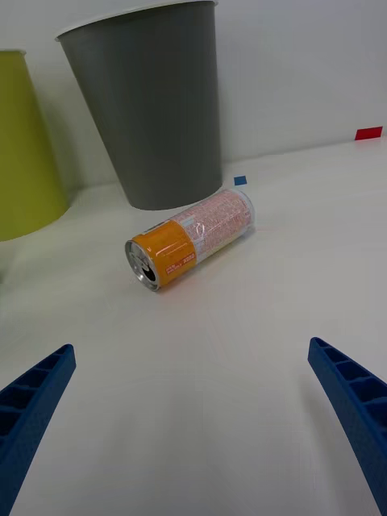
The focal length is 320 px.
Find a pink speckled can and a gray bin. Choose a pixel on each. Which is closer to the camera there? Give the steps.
Pink speckled can: pixel (192, 235), depth ≈ 28.9 cm
Gray bin: pixel (147, 106), depth ≈ 37.4 cm
Depths: 28.9 < 37.4
Closer to the camera: pink speckled can
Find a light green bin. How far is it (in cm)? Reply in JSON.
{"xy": [26, 148], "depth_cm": 43.8}
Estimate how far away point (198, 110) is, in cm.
39.7
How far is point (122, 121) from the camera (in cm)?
38.9
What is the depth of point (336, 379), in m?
0.118
